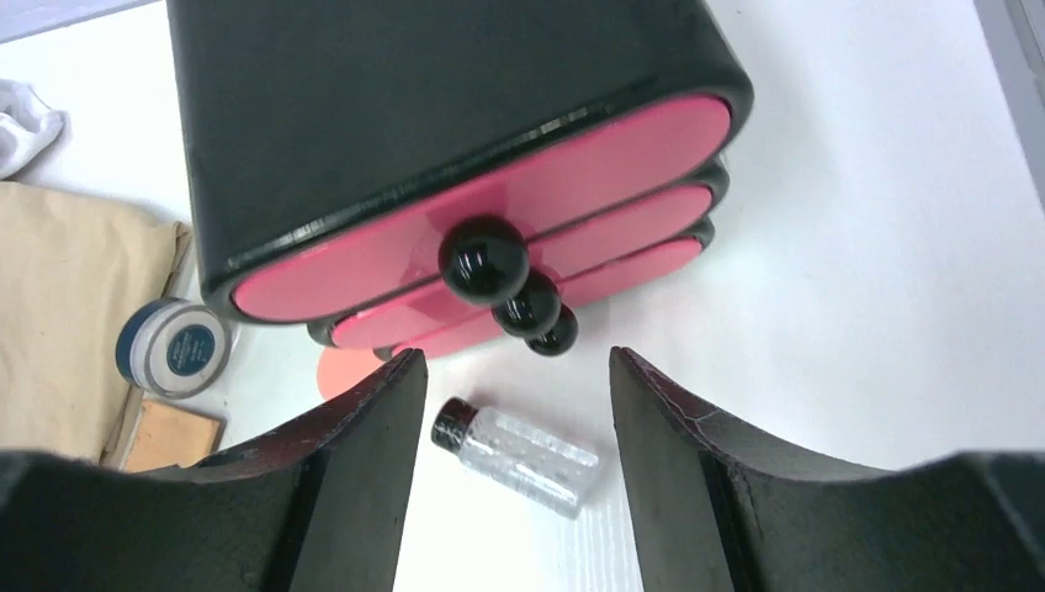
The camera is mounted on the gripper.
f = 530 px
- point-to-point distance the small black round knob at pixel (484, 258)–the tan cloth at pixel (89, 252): 38.4 centimetres
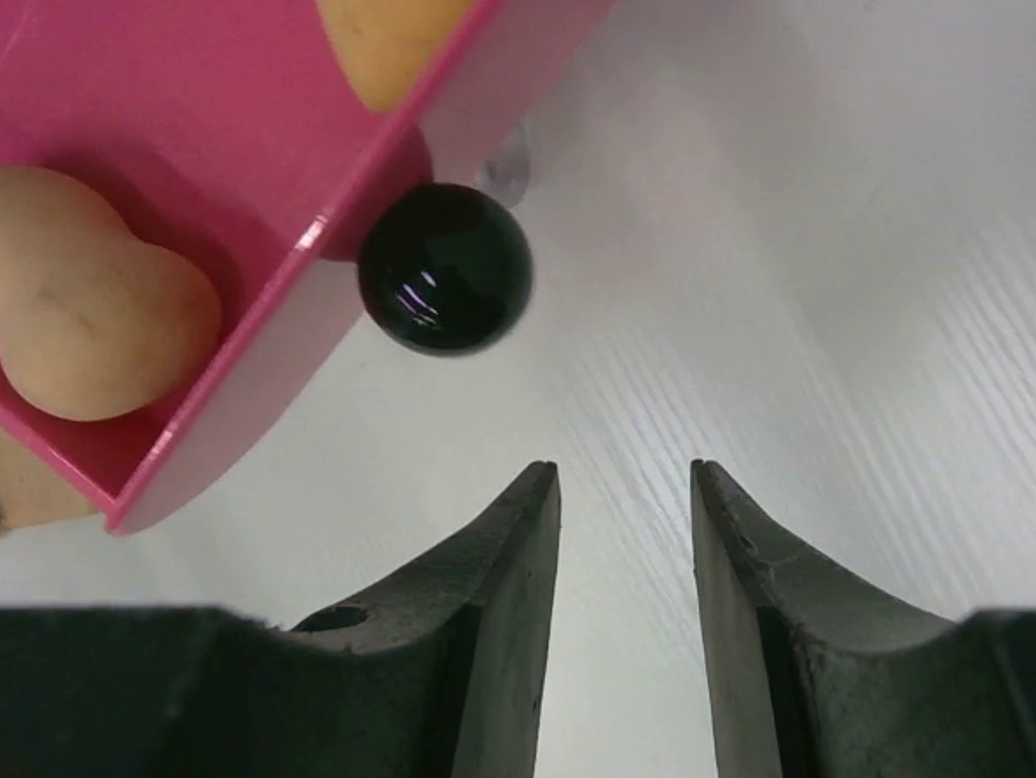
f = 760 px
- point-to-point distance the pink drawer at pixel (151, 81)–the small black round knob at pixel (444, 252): 8.2 centimetres
